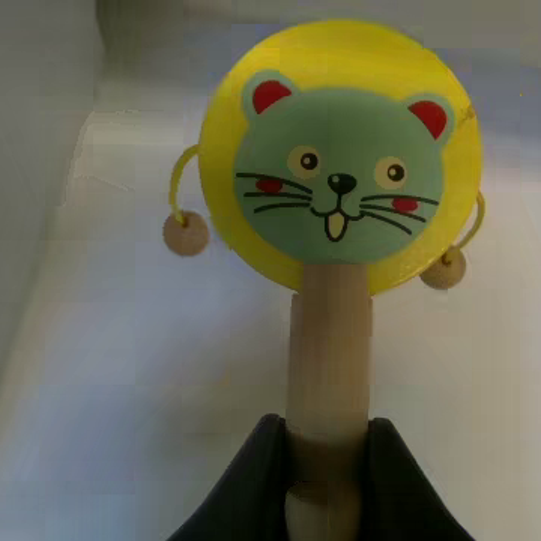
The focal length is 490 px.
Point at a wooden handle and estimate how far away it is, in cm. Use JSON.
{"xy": [329, 361], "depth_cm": 8.4}
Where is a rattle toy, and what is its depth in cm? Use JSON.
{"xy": [335, 151], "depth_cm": 8.3}
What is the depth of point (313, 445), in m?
0.082
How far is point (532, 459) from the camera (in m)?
0.156
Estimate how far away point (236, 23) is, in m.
0.202
